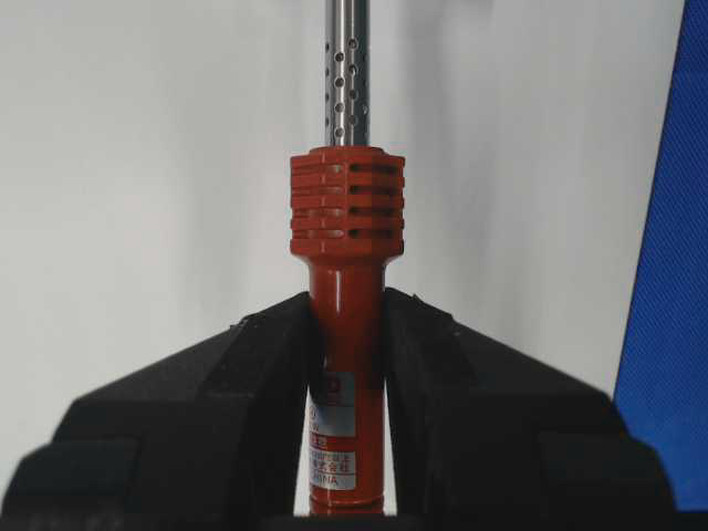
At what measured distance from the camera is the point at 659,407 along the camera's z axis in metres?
0.28

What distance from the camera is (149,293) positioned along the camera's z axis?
217mm

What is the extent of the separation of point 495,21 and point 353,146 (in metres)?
0.09

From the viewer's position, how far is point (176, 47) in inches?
7.60

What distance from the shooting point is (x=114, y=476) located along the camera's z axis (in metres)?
0.07

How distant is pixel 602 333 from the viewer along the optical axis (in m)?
0.26

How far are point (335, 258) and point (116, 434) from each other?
77 mm

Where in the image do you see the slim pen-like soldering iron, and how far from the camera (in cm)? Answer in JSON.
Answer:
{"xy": [345, 333], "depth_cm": 15.0}

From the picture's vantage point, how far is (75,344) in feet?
0.71

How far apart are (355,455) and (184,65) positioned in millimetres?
115

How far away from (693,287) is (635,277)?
0.092ft

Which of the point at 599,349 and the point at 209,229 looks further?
the point at 599,349

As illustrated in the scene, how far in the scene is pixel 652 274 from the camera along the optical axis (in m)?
0.26

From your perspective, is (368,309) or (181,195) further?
(181,195)

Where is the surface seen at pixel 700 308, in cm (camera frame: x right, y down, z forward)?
(13.3, 1.2, 27.1)

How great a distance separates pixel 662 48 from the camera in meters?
0.22

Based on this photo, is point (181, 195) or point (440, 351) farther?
point (181, 195)

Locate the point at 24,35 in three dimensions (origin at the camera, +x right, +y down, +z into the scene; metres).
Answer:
(-0.083, -0.062, 0.184)
